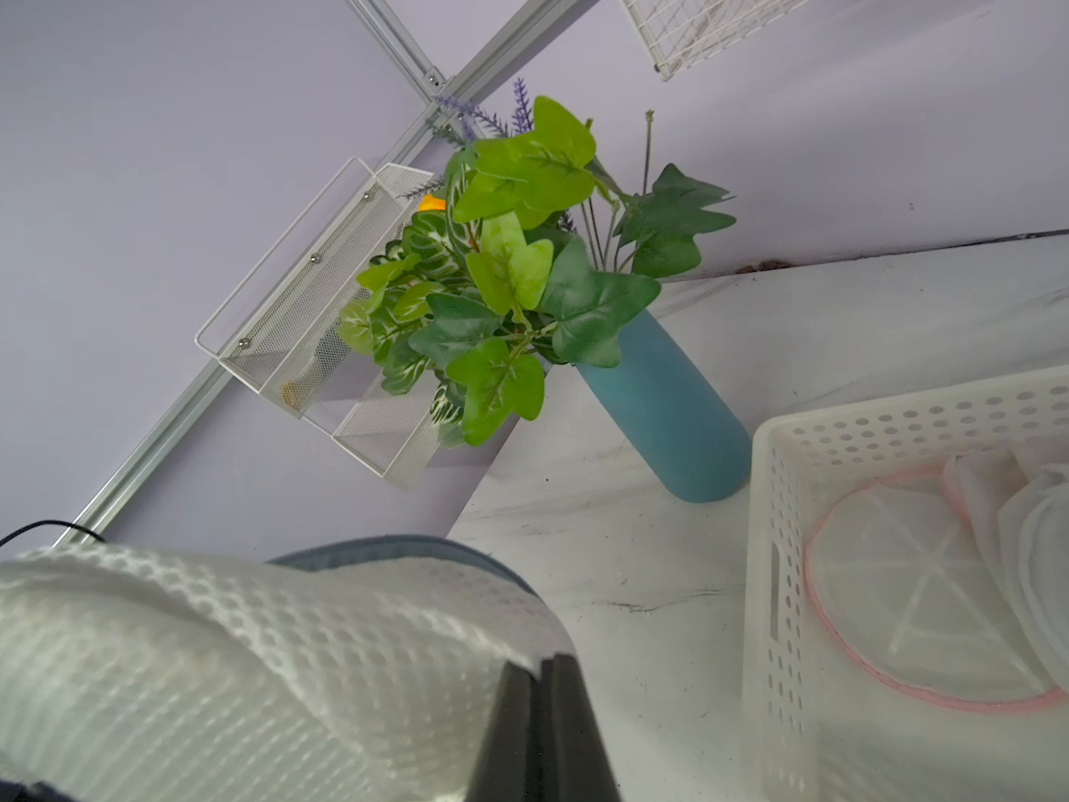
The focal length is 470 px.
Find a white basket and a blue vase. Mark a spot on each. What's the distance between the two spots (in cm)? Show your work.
White basket: at (870, 762), depth ≈ 30.4 cm
Blue vase: at (659, 397), depth ≈ 40.4 cm
Difference across the image ≈ 24.7 cm
Depth difference = 40.4 − 30.4 = 10.0 cm
Total distance = √(difference across the image² + depth difference²) = √(24.7² + 10.0²) = 26.6 cm
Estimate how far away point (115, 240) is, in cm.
55.0
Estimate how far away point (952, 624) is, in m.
0.304
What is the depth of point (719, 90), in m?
0.478
